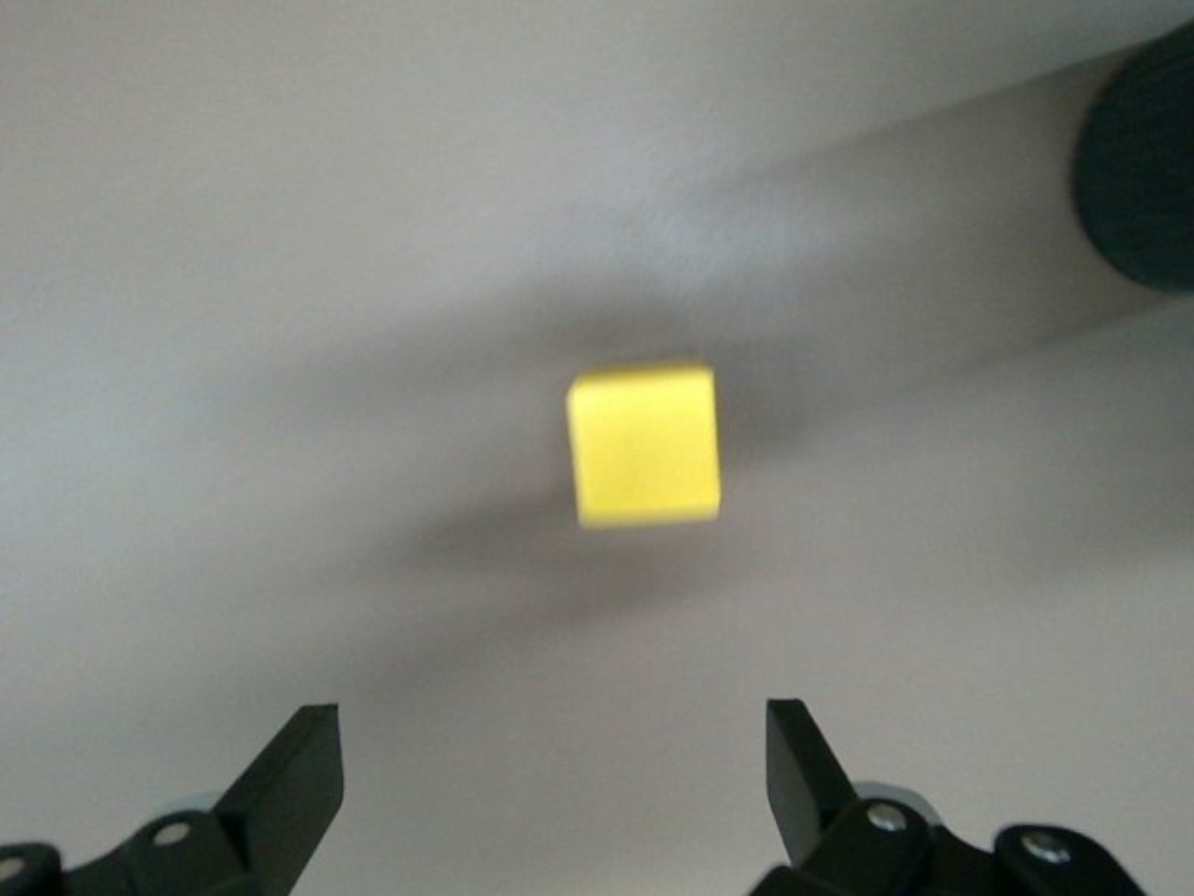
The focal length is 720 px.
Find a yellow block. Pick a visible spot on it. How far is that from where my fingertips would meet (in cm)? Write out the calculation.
Where the fingertips would meet: at (554, 714), depth: about 16.4 cm
Yellow block: at (640, 420), depth: about 25.1 cm
Forward = object depth - fingertip depth = 25.1 - 16.4 = 8.7 cm
Right of the fingertips: about 2.4 cm
Down from the fingertips: about -7.0 cm
Straight-line distance = sqrt(forward^2 + right^2 + down^2) = sqrt(8.7^2 + 2.4^2 + (-7.0)^2) = 11.4 cm
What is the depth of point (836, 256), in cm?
28.5
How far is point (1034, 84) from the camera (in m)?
0.269
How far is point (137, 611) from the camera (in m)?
0.326
